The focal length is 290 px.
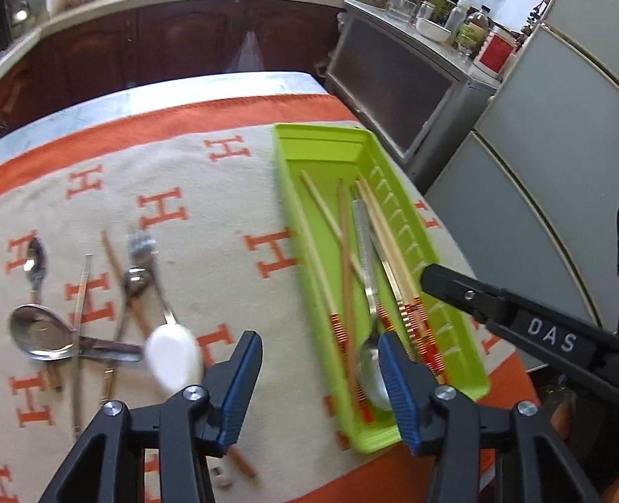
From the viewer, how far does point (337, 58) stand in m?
0.91

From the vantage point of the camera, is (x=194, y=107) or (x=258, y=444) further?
(x=194, y=107)

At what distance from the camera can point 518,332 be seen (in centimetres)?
7.8

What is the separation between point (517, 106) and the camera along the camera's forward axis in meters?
0.42

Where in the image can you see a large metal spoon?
(42, 332)

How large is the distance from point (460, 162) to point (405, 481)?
66.6 centimetres

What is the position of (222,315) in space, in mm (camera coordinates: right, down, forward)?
(-66, 49, 209)

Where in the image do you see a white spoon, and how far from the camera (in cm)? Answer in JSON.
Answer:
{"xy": [174, 356], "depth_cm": 16.5}

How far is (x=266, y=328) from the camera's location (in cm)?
21.2

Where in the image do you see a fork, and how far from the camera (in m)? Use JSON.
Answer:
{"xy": [143, 250], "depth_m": 0.202}

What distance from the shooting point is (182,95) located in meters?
0.36

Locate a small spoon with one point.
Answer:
(35,259)

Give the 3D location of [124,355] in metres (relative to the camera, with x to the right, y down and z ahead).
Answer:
(-0.137, 0.075, 0.170)

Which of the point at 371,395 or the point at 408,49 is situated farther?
the point at 408,49

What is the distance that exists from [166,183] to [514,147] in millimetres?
624

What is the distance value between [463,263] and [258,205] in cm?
23.5

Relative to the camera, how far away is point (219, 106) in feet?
1.15

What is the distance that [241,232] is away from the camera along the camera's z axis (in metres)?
0.25

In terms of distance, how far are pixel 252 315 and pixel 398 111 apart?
746mm

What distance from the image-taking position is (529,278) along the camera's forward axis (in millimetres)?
478

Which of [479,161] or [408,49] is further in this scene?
[408,49]
